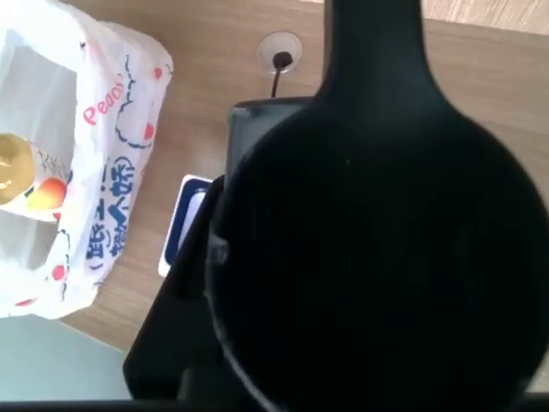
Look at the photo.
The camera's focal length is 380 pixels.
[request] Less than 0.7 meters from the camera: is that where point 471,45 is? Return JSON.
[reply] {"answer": true}
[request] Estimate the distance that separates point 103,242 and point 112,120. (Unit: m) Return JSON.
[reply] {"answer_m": 0.123}
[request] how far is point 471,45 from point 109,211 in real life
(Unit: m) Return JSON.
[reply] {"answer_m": 0.439}
